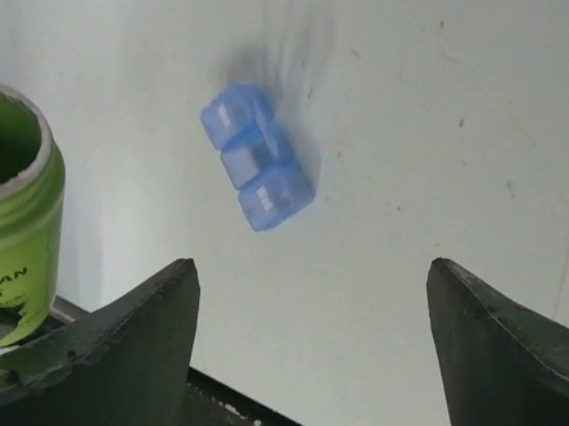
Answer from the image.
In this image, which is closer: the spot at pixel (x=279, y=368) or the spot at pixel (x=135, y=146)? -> the spot at pixel (x=279, y=368)
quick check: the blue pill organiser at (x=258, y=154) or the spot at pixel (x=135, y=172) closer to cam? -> the blue pill organiser at (x=258, y=154)
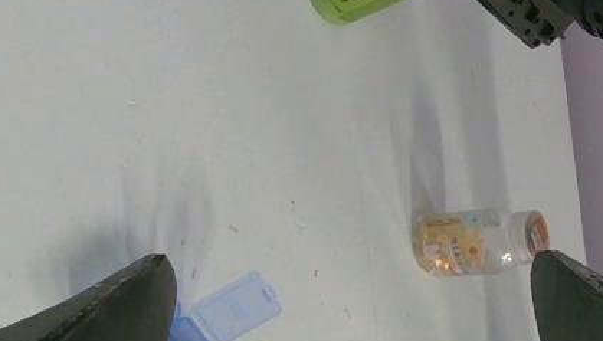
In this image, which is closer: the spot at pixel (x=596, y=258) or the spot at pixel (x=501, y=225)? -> the spot at pixel (x=501, y=225)
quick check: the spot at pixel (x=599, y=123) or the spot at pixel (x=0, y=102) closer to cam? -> the spot at pixel (x=0, y=102)
